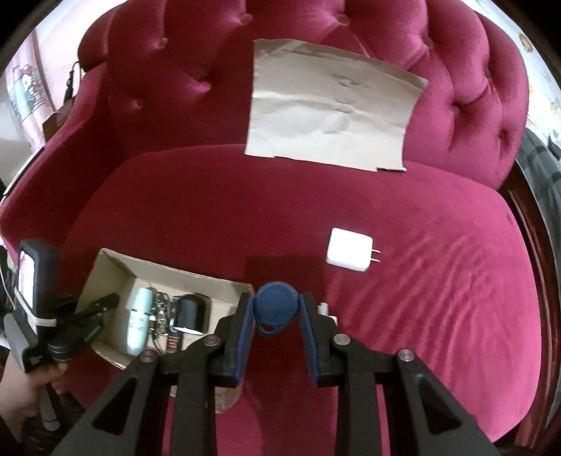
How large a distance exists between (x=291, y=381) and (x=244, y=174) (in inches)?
12.64

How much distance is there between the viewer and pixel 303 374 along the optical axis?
20.2 centimetres

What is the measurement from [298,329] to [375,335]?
0.092 m

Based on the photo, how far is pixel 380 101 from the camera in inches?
11.83

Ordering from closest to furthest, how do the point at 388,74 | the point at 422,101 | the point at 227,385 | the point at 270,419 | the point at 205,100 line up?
the point at 227,385 → the point at 270,419 → the point at 388,74 → the point at 422,101 → the point at 205,100

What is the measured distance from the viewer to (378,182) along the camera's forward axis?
1.097 feet

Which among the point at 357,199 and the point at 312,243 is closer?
the point at 312,243

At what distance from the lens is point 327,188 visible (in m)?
0.330

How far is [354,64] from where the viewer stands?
0.246 meters

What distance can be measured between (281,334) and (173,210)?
0.838 ft

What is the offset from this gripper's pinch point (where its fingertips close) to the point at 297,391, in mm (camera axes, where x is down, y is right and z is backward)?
(124, 20, -63)

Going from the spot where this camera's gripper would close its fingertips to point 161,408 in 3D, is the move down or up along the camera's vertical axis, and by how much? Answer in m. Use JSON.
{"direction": "down", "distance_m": 0.020}

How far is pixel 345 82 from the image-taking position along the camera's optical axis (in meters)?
0.285

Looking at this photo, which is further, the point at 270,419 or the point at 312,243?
the point at 312,243

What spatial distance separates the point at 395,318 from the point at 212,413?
0.245 meters

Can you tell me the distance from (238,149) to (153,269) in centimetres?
29.6

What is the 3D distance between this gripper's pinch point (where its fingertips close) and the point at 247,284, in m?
0.064

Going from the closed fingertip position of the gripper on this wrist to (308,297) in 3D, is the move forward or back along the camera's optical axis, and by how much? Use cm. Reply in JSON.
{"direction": "back", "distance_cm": 1.9}

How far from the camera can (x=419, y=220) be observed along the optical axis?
29.1 cm

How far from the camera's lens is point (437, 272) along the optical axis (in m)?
0.247

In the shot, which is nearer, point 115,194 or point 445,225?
point 445,225

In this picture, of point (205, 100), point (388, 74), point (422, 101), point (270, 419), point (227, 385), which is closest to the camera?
point (227, 385)

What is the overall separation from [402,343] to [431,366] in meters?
0.060

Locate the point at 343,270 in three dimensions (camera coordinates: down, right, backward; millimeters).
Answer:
(35, 82, -260)

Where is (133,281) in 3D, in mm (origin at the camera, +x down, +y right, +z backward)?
(56, -208, -256)

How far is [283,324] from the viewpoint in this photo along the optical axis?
4.61 inches

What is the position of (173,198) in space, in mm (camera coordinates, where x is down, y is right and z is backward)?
(-77, -182, -339)
